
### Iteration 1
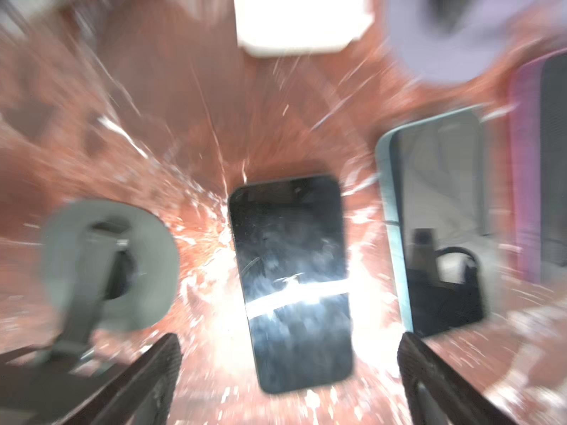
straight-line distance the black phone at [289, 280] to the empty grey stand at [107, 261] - 4 inches
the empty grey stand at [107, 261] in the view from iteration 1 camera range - 5 inches

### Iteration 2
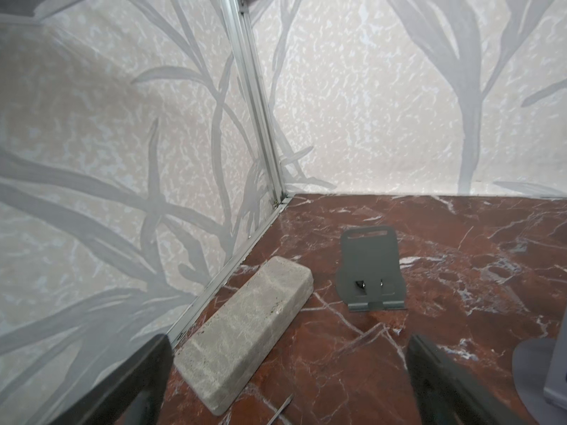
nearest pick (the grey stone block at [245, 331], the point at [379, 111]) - the grey stone block at [245, 331]
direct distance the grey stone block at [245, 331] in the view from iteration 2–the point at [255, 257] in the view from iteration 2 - 6 inches
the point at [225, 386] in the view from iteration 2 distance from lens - 8 inches
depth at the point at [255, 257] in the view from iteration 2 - 16 inches
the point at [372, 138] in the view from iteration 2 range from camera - 19 inches
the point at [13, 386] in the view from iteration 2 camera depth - 9 inches
